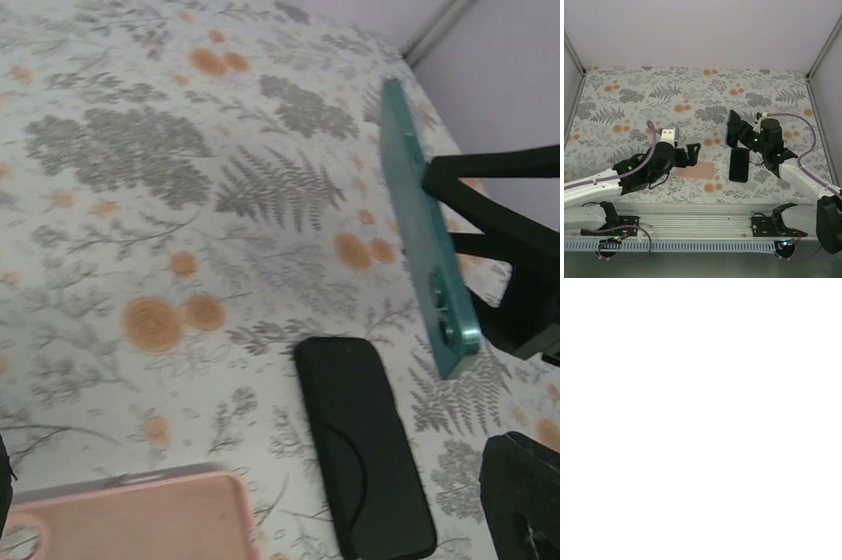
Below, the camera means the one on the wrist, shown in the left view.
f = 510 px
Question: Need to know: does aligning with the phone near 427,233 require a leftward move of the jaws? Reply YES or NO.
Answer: NO

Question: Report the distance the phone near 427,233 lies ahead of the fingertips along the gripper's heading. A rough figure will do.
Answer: 14 centimetres

